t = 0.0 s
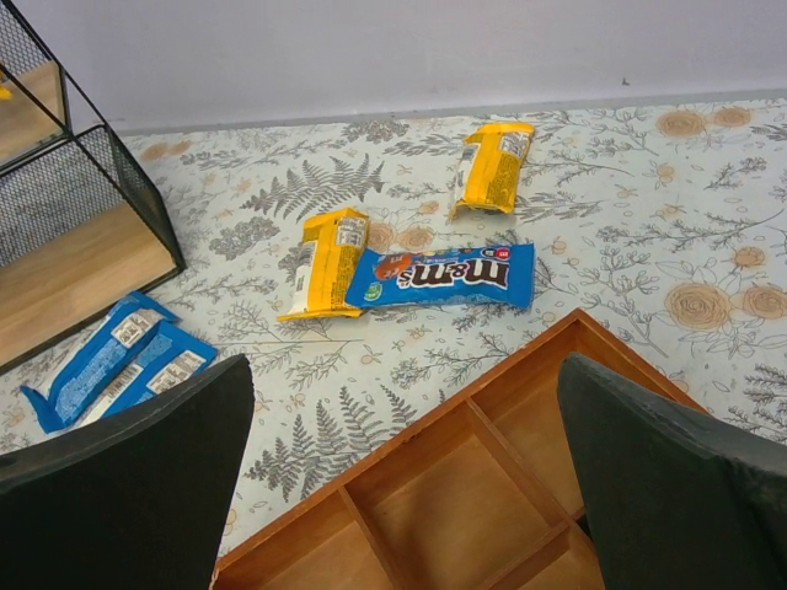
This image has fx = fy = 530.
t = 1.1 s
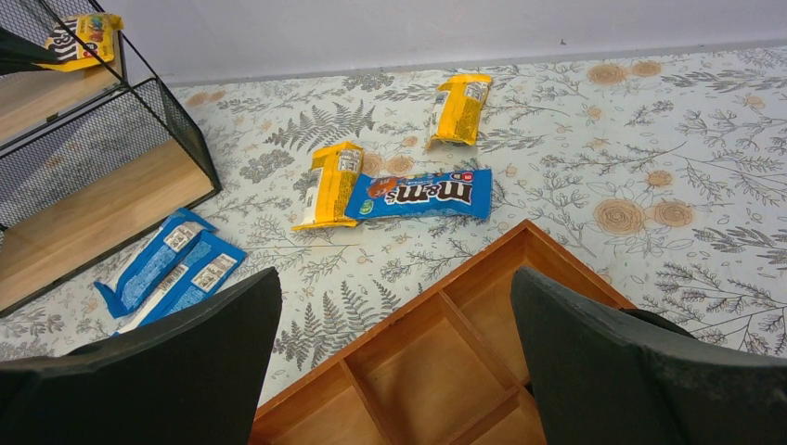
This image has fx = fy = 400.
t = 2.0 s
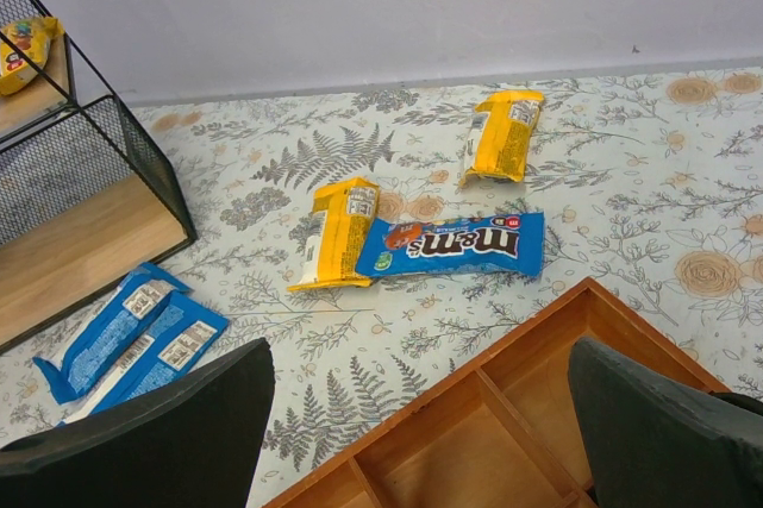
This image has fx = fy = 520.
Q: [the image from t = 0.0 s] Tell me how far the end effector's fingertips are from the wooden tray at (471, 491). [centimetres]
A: 18.9 centimetres
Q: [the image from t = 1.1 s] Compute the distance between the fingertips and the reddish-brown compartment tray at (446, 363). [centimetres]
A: 17.7 centimetres
